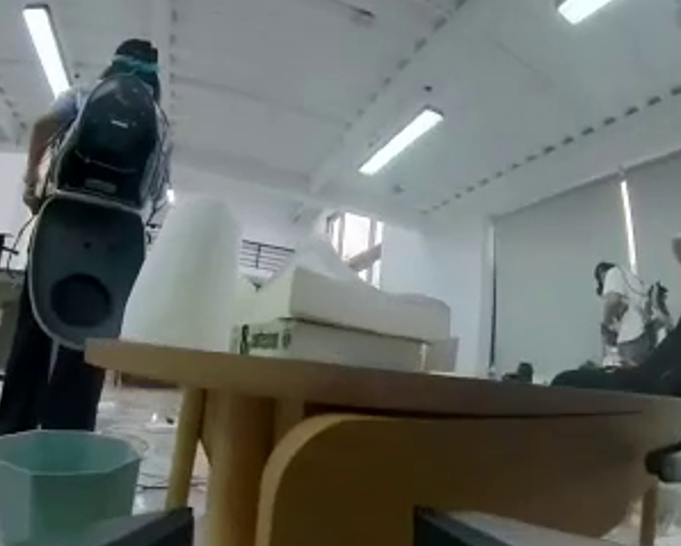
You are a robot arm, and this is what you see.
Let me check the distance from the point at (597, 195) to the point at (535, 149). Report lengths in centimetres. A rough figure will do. 83 centimetres
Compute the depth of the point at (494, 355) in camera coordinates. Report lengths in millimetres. 4115 millimetres
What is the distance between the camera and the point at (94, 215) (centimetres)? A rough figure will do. 85 centimetres
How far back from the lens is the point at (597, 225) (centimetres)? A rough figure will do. 326 centimetres
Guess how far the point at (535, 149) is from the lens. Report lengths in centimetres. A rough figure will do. 367 centimetres
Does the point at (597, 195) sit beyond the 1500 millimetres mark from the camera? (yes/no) yes
